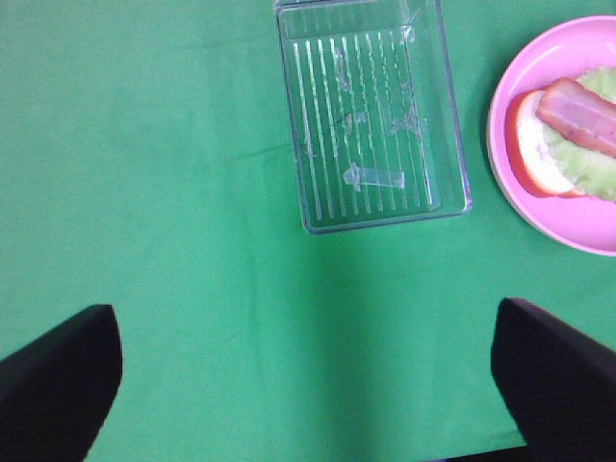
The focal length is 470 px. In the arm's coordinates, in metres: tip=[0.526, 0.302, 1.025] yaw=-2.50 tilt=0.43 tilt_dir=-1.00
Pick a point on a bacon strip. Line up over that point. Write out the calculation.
Bacon strip: pixel (570, 108)
Where the gripper would land: (288, 268)
Gap right in the image ≈ 0.234 m
Gap up in the image ≈ 0.139 m
Image right, in the arm's axes = (cos(yaw), sin(yaw)) = (cos(-2.50), sin(-2.50)) = (-0.801, -0.598)
Image up, in the arm's axes = (-sin(yaw), cos(yaw)) = (0.598, -0.801)
Move = gap right × image right + gap up × image up = 0.234 × (-0.801, -0.598) + 0.139 × (0.598, -0.801) = (-0.104, -0.251) m
Goal = tip + move = (0.526, 0.302) + (-0.104, -0.251) = (0.422, 0.051) m
Distance to move = √((-0.104)² + (-0.251)²) = 0.272 m
Lined up before the move (within 0.02 m)? 0.272 ≥ 0.02, so no
